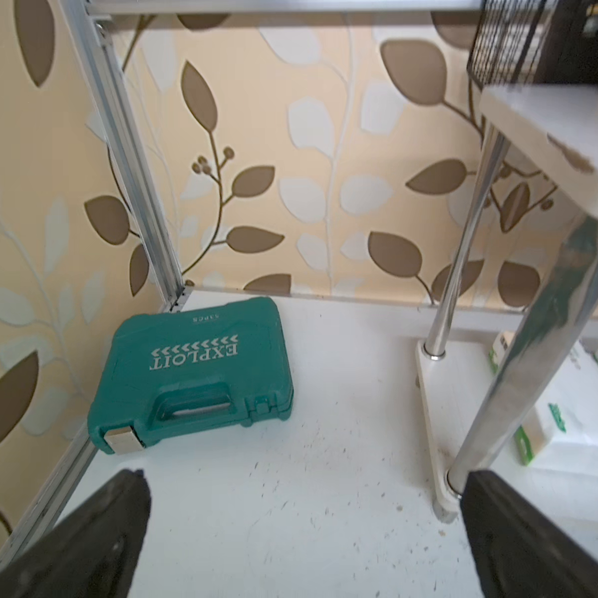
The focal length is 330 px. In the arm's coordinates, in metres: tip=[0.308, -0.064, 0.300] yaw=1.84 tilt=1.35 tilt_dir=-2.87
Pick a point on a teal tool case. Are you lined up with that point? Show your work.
Teal tool case: pixel (191, 372)
Spot straight below the gripper: below the image
Error right in the image ≈ -0.151 m
Error up in the image ≈ 0.236 m
Image right, in the arm's axes = (cos(yaw), sin(yaw)) = (cos(1.84), sin(1.84)) = (-0.266, 0.964)
Image up, in the arm's axes = (-sin(yaw), cos(yaw)) = (-0.964, -0.266)
Move = error right × image right + error up × image up = -0.151 × (-0.266, 0.964) + 0.236 × (-0.964, -0.266) = (-0.187, -0.208) m
Goal = tip + move = (0.308, -0.064) + (-0.187, -0.208) = (0.121, -0.272) m
Length of the move = √((-0.187)² + (-0.208)²) = 0.280 m
Lined up (within 0.02 m)? 0.280 ≥ 0.02, so no
